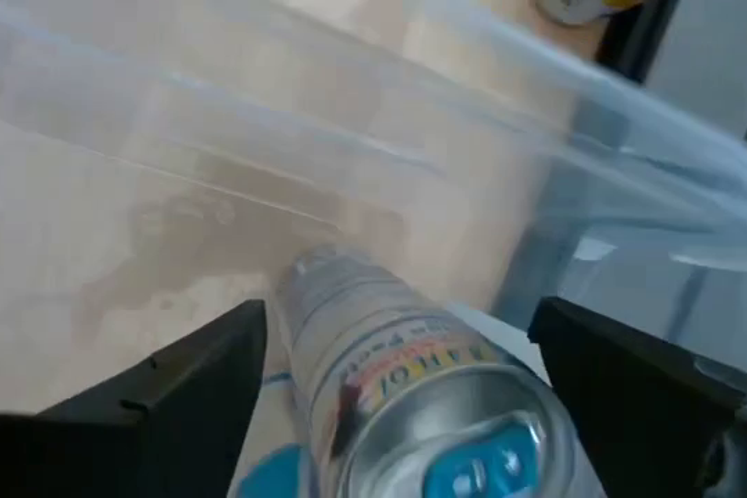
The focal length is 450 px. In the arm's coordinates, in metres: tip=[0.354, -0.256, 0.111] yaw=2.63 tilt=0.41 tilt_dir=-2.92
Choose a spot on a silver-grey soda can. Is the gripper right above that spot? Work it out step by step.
Silver-grey soda can: at (439, 422)
Where the gripper would land: (397, 322)
Error right in the image ~ 0.000 m
Error up in the image ~ -0.014 m
Image right, in the arm's axes = (cos(yaw), sin(yaw)) = (cos(2.63), sin(2.63)) = (-0.872, 0.490)
Image up, in the arm's axes = (-sin(yaw), cos(yaw)) = (-0.490, -0.872)
Move = error right * image right + error up * image up = 0.000 * (-0.872, 0.490) + (-0.014) * (-0.490, -0.872) = (0.007, 0.012) m
Target = tip + move = (0.354, -0.256) + (0.007, 0.012) = (0.361, -0.244) m
Length of the move = sqrt(0.007**2 + 0.012**2) = 0.014 m
Lined up (within 0.02 m)? 0.014 < 0.02, so yes
